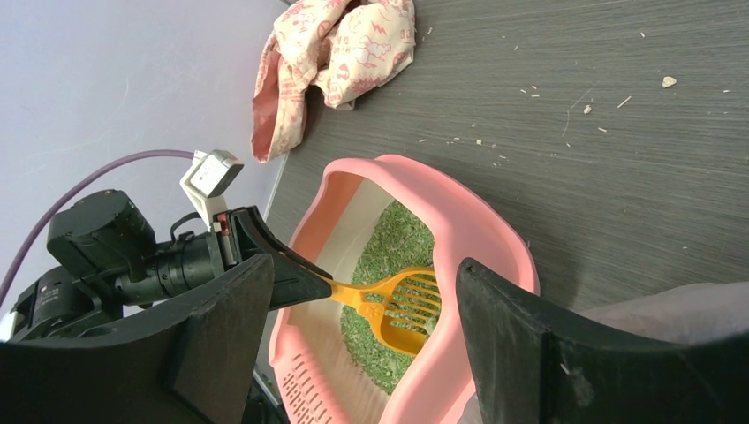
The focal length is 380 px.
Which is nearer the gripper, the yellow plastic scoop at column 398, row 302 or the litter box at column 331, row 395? The yellow plastic scoop.
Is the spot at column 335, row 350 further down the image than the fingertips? Yes.
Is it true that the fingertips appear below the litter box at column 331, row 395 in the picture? No.
